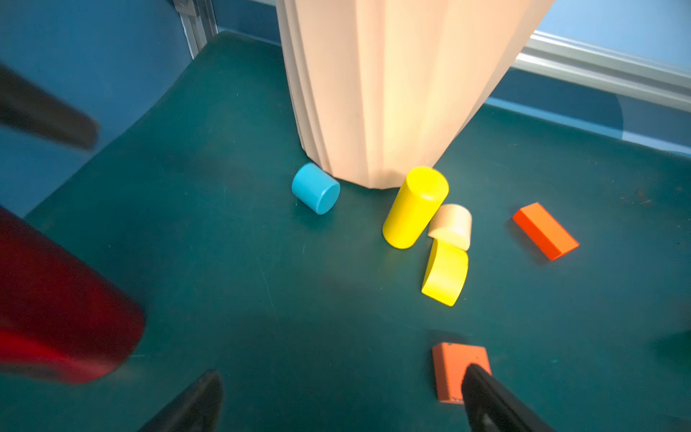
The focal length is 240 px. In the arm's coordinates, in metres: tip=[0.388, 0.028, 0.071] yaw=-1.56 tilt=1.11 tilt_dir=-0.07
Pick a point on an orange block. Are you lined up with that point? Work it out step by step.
Orange block: at (555, 242)
Spot straight below the gripper: (326, 388)
Error right in the image ≈ 0.194 m
Error up in the image ≈ 0.102 m
Image right, in the arm's axes = (cos(yaw), sin(yaw)) = (cos(-1.56), sin(-1.56)) = (0.011, -1.000)
Image up, in the arm's axes = (-sin(yaw), cos(yaw)) = (1.000, 0.011)
Move = error right × image right + error up × image up = 0.194 × (0.011, -1.000) + 0.102 × (1.000, 0.011) = (0.104, -0.193) m
Goal = tip + move = (0.388, 0.028) + (0.104, -0.193) = (0.492, -0.165) m
Length of the move = √(0.104² + (-0.193)²) = 0.219 m
Lined up (within 0.02 m)? 0.219 ≥ 0.02, so no
